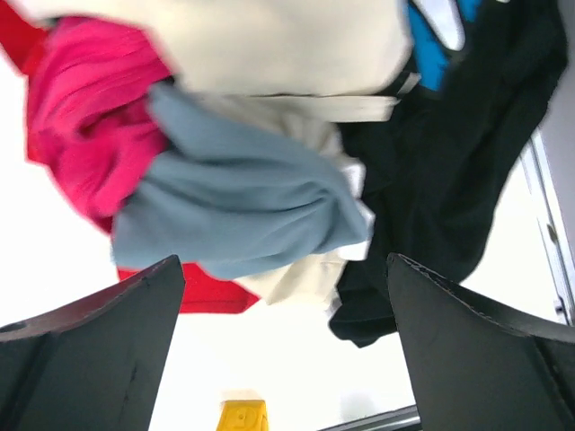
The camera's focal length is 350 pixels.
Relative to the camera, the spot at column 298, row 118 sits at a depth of 8 inches.
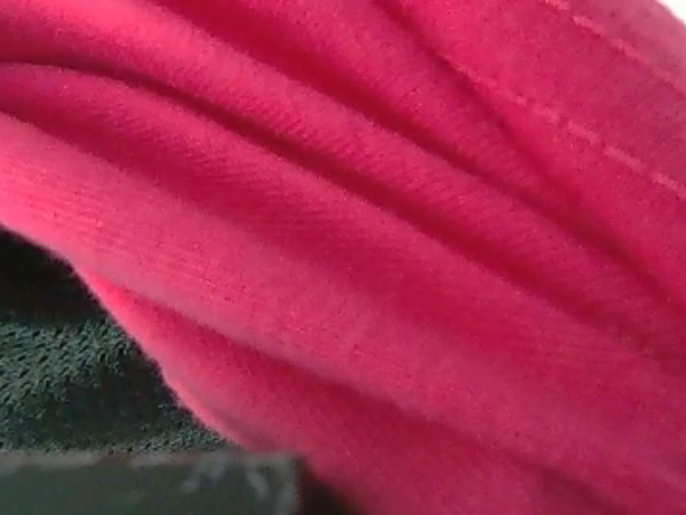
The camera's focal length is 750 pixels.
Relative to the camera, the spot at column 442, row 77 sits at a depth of 3 inches.
